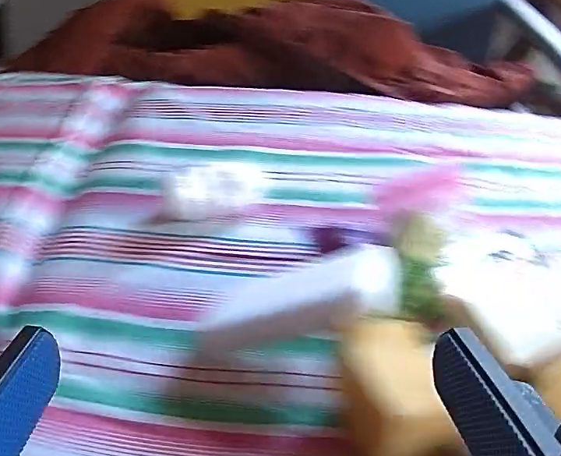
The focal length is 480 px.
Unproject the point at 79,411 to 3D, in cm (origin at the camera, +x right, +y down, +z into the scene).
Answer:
(-10.6, 10.1, 22.8)

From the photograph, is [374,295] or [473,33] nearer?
[374,295]

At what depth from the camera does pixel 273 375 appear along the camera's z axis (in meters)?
0.258

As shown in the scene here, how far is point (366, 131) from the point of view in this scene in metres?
0.439

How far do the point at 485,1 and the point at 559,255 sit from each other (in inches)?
29.47

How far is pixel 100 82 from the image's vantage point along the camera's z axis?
479mm

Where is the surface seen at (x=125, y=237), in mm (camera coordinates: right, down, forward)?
(-108, 7, 323)

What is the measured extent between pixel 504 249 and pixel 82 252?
0.967ft

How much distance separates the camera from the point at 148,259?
12.20 inches

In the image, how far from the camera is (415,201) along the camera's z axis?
0.307m

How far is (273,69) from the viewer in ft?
1.795

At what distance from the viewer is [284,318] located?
0.223 m

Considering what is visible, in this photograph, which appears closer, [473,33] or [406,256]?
[406,256]

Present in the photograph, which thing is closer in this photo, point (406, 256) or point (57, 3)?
point (406, 256)

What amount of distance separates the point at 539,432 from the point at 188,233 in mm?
287

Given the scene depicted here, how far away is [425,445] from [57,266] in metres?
0.252

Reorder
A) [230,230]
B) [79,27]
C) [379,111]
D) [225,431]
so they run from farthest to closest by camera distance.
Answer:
[79,27]
[379,111]
[230,230]
[225,431]

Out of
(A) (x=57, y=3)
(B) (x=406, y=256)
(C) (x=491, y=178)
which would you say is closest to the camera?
(B) (x=406, y=256)

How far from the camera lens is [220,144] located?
0.408 m

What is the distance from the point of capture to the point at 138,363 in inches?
10.03

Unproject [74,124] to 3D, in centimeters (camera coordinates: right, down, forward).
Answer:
(-19.6, -9.7, 42.0)

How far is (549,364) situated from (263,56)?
465mm

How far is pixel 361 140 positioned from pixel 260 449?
29.0 centimetres
